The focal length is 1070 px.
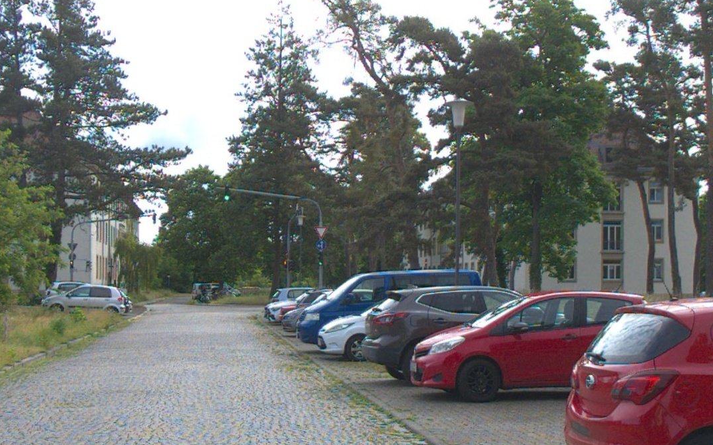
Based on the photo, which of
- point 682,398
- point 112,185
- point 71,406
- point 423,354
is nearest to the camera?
point 682,398

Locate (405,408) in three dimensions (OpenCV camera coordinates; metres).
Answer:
(0.64, 2.35, 14.25)

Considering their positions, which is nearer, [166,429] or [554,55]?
[166,429]

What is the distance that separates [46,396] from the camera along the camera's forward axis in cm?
1478

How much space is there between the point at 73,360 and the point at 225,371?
5106 mm

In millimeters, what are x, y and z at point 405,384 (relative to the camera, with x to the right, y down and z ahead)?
(807, 2572, 17883)

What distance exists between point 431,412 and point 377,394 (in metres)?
2.51

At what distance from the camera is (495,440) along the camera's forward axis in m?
11.3

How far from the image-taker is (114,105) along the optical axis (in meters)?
68.8

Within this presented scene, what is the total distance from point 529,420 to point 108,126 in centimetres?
6039

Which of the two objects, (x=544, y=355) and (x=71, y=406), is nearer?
(x=71, y=406)

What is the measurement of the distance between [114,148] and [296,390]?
5928cm

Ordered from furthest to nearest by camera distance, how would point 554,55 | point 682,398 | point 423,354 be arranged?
point 554,55 > point 423,354 > point 682,398

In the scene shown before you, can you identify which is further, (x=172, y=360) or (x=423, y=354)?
(x=172, y=360)

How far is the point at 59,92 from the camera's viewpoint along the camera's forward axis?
65629mm

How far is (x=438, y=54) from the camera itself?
53.4 metres

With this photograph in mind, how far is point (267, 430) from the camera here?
11525mm

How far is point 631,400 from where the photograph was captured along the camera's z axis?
776cm

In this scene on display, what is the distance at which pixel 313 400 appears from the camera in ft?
48.6

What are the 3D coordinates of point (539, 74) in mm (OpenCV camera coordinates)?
(10682, -8246, 64269)

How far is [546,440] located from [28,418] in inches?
234

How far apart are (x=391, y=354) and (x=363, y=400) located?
220 centimetres

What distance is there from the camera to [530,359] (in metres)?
15.2
